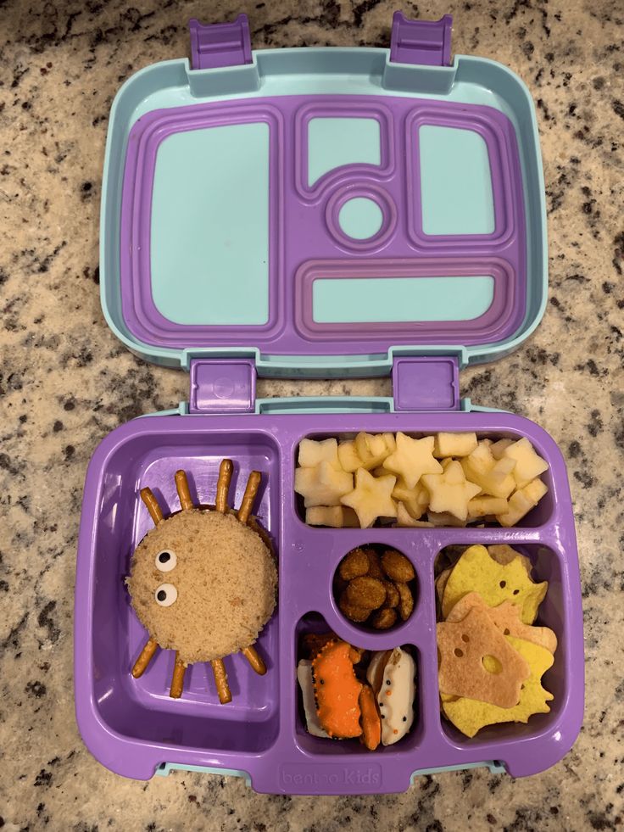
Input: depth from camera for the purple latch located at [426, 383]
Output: Estimated at 41.1 centimeters.
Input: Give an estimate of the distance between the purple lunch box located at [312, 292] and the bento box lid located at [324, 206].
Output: 4.1 centimeters
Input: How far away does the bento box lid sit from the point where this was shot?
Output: About 42.5 centimeters from the camera.
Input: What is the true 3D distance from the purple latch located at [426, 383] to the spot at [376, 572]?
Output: About 8.8 centimeters, straight-line.
